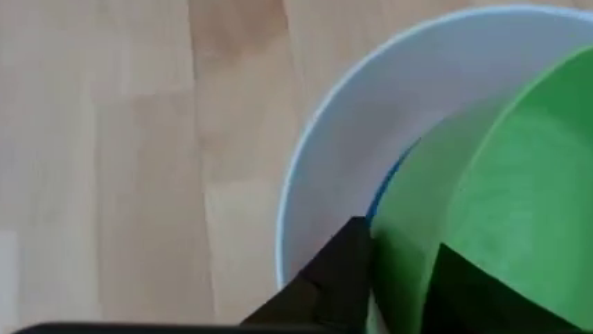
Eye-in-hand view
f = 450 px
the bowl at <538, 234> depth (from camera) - 118 millimetres.
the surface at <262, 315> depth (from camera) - 62 millimetres.
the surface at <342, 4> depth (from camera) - 218 millimetres.
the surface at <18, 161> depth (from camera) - 210 millimetres.
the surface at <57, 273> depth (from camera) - 195 millimetres.
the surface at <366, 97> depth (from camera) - 160 millimetres.
